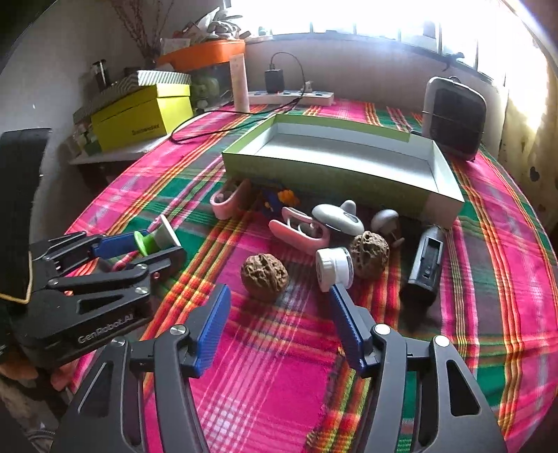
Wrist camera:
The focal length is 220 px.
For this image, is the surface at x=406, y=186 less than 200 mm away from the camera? Yes.
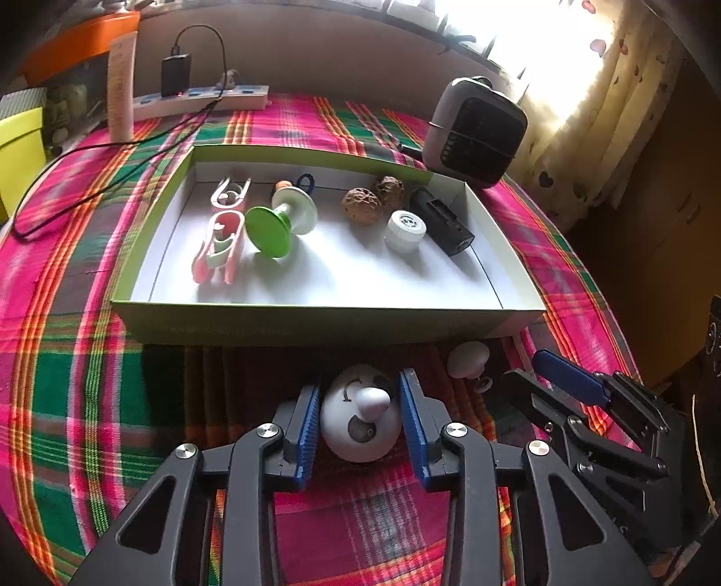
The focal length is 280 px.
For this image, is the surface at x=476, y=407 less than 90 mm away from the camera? No.
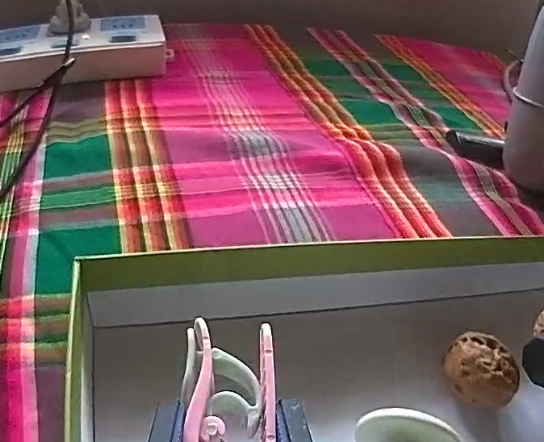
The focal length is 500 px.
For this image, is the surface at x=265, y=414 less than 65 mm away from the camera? No.
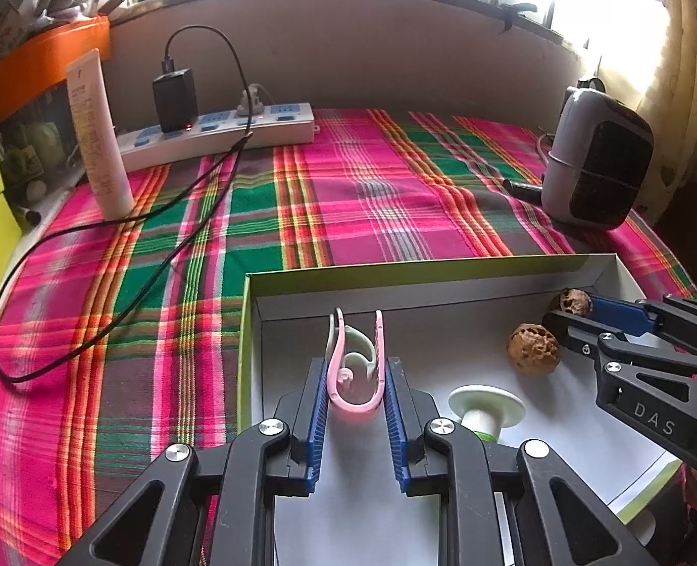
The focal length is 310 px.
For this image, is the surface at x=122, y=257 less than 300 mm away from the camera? Yes.
